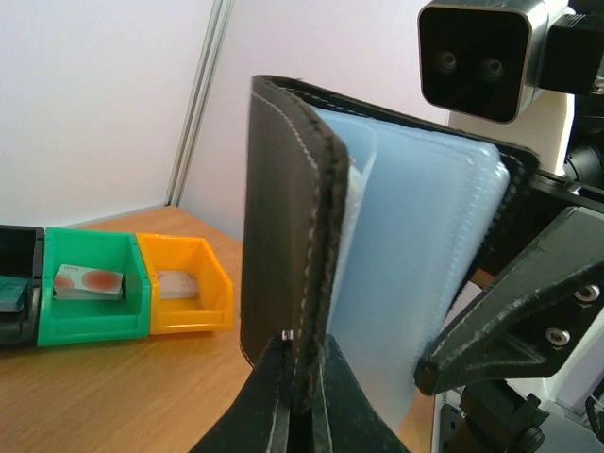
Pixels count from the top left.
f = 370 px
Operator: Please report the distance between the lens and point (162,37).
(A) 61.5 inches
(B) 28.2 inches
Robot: B
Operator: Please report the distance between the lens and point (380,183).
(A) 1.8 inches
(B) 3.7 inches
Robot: B
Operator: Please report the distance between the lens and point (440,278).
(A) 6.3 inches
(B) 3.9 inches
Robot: B
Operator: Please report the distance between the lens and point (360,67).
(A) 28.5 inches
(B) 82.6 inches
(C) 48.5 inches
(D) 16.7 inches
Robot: A
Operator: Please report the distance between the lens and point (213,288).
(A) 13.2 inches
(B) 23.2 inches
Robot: B
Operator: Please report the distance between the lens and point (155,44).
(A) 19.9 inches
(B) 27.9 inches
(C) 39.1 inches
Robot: B
